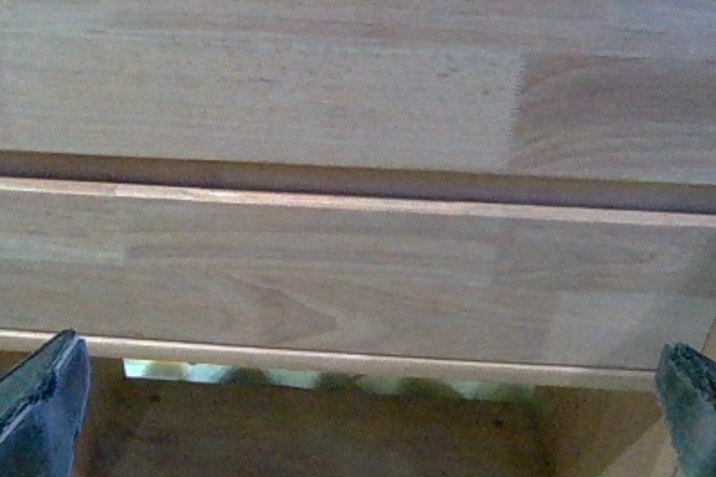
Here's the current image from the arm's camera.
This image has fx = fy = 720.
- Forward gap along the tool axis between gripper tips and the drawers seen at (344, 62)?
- About 32.5 cm.
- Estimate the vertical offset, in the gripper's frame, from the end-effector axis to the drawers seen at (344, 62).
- Down by 6.3 cm.
